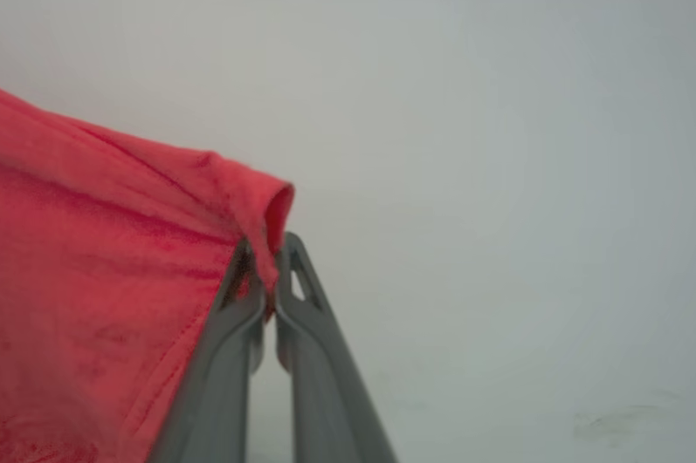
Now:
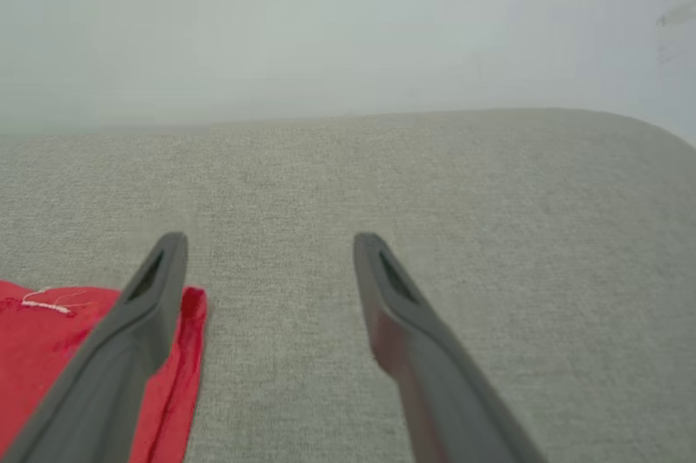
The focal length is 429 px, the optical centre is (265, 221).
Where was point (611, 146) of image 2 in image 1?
out of view
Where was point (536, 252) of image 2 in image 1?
out of view
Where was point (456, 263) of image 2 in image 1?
out of view
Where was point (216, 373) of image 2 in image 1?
out of view
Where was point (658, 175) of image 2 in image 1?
out of view
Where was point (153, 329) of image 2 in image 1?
on the gripper
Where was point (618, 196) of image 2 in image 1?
out of view
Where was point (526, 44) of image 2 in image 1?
out of view
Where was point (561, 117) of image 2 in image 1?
out of view
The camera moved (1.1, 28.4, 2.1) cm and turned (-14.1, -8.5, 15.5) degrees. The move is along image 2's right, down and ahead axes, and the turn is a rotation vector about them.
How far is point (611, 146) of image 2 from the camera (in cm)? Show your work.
In image 1: out of view, so can't triangulate
Estimated depth: about 30.9 cm
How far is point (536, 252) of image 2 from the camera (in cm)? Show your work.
In image 1: out of view, so can't triangulate
Estimated depth: about 22.7 cm
